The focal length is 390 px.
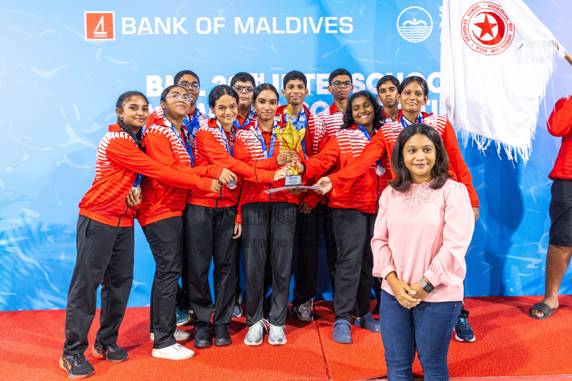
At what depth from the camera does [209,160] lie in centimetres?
291

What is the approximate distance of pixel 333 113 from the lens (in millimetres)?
3461

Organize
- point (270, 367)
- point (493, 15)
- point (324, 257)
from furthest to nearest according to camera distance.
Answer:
point (324, 257) → point (493, 15) → point (270, 367)

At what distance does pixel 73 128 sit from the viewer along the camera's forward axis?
3723 mm

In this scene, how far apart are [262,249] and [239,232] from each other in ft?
0.75

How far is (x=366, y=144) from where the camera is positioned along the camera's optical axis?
3.04 meters

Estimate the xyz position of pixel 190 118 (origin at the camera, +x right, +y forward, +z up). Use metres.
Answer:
(-0.78, 3.20, 0.59)

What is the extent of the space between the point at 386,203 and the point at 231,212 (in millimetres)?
1343

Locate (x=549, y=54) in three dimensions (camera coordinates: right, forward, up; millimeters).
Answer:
(2128, 3156, 1098)

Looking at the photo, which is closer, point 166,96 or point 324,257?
point 166,96

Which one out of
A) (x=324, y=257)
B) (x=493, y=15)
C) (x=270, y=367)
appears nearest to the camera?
(x=270, y=367)

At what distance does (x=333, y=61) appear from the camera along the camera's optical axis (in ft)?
12.5

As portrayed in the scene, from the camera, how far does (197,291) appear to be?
113 inches

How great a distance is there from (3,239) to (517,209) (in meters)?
5.02

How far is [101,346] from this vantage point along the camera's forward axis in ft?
8.93

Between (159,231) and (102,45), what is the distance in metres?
2.11

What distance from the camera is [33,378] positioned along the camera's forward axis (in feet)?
8.25

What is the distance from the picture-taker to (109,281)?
2.71 metres

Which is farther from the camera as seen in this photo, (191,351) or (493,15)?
(493,15)

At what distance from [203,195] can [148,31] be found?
1910mm

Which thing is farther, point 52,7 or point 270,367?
point 52,7

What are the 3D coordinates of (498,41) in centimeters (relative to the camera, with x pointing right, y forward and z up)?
(176, 326, 124)

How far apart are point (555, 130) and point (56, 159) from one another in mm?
4495
